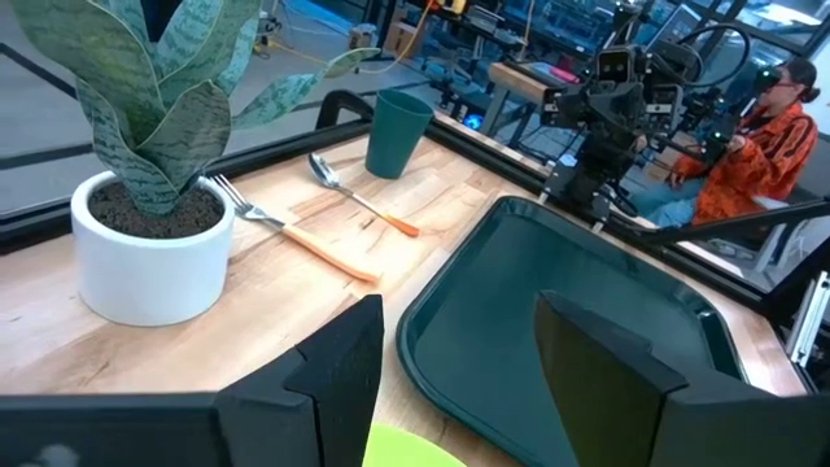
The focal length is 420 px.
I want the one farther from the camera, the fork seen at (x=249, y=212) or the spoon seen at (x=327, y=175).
spoon
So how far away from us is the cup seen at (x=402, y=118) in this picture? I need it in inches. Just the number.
21.8
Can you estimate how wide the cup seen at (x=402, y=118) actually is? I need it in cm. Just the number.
6.4
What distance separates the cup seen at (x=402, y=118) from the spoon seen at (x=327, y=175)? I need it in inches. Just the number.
4.9
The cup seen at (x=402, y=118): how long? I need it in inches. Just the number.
4.8
